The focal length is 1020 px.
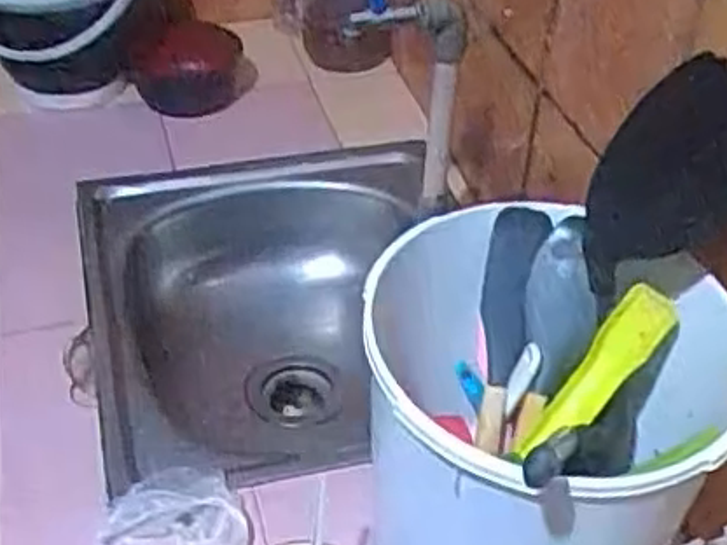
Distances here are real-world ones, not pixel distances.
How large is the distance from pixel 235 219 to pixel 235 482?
42.1cm

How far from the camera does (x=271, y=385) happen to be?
115.8 cm

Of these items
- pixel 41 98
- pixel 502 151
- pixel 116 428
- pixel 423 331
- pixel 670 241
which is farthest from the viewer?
pixel 41 98

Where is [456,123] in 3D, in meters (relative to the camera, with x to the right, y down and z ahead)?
(0.105, -0.168, 1.150)

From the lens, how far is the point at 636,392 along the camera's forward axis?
735 millimetres

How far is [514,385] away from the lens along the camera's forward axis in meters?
0.714

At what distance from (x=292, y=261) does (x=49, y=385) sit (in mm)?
357

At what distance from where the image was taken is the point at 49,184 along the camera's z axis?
1.504 meters

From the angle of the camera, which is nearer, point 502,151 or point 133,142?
point 502,151

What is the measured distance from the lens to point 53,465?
2.931 ft

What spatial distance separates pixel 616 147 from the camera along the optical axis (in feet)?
2.469

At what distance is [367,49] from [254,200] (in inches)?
10.56

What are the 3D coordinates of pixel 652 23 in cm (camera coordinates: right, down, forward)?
(24.4, -21.0, 86.2)

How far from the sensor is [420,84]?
1370 mm

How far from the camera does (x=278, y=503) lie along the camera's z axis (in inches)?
33.24

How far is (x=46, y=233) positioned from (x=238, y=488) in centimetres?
88.7

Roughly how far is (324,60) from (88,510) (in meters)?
0.746

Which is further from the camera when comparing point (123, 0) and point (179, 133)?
point (179, 133)

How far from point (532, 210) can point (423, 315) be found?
0.368 ft

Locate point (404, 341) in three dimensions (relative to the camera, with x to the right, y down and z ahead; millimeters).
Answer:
(32, 53, 788)

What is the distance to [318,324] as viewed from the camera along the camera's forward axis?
47.91 inches

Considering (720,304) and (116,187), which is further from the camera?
(116,187)

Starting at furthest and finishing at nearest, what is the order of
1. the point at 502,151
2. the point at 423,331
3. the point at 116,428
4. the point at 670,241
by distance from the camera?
the point at 502,151 > the point at 116,428 > the point at 423,331 > the point at 670,241
